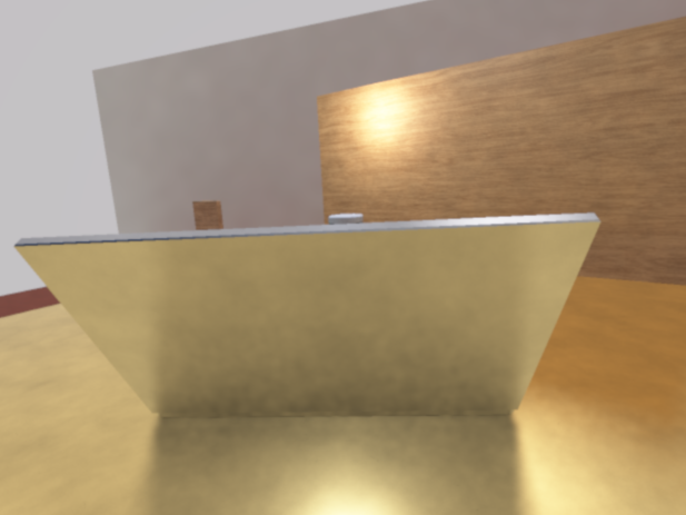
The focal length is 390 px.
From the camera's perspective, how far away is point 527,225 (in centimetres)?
22.1

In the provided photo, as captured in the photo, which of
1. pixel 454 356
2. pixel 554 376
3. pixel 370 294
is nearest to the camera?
pixel 370 294

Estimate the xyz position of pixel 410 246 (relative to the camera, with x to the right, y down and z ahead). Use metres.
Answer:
(0.041, -0.007, 0.234)

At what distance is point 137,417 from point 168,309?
0.607 feet

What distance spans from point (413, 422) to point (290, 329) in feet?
0.522

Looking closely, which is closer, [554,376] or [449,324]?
[449,324]

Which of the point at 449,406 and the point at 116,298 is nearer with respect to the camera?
the point at 116,298

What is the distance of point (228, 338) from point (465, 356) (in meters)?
0.185

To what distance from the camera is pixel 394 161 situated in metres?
1.304

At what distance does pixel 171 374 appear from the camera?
338 millimetres

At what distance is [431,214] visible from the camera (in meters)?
1.260

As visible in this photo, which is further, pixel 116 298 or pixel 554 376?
pixel 554 376

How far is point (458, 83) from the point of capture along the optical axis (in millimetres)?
1137

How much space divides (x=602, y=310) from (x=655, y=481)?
391mm

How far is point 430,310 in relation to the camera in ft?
0.894

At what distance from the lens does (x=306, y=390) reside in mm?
350

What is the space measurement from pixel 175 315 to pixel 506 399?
0.944ft

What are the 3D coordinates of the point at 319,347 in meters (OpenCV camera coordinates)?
(-0.018, 0.070, 0.306)

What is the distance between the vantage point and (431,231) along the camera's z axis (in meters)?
0.227

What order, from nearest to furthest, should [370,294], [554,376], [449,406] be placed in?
[370,294], [449,406], [554,376]

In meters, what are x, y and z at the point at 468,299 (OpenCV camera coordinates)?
(0.085, 0.028, 0.264)

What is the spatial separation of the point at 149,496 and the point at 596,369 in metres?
0.454

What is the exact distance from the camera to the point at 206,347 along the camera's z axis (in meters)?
0.310
